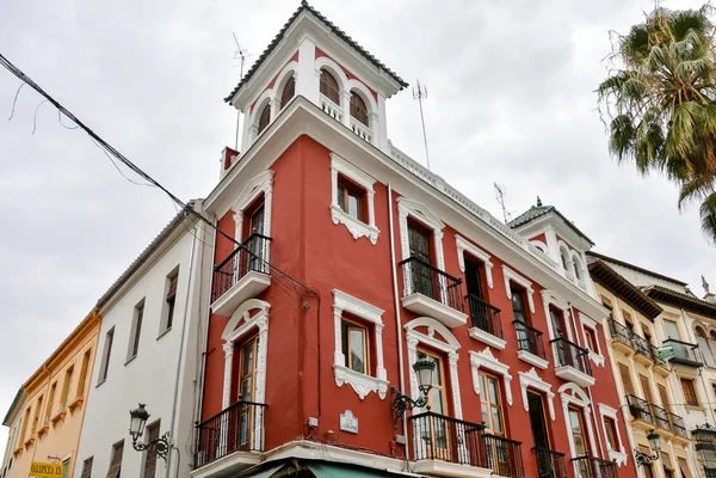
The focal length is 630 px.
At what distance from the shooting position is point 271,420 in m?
10.1

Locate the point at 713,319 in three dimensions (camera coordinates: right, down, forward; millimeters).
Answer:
(17183, 3899, 30500)

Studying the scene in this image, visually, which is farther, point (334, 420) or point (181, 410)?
point (181, 410)

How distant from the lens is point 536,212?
2172 centimetres

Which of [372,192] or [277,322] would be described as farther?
[372,192]

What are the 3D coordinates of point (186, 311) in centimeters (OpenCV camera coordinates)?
(-367, 155, 1349)

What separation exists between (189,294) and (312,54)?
5901 mm

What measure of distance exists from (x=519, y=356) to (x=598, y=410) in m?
4.19

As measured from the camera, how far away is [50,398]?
21656 mm

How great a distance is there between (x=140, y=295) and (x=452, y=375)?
8602 millimetres

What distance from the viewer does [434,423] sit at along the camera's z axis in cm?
1145

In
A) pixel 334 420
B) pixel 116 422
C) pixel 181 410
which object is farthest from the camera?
pixel 116 422

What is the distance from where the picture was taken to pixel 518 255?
1722cm

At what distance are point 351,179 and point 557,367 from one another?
7770mm

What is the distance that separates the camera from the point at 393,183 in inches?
553

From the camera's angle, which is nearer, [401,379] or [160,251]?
[401,379]

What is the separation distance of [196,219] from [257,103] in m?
3.23

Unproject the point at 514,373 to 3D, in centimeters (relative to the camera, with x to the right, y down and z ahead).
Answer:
(371, 317, 1490)

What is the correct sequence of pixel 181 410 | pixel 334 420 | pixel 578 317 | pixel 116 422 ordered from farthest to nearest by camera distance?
1. pixel 578 317
2. pixel 116 422
3. pixel 181 410
4. pixel 334 420

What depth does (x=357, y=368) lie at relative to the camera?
11109 millimetres

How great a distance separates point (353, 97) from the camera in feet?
48.9

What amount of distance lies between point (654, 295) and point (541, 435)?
53.7ft

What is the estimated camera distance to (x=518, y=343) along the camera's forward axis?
51.2 ft
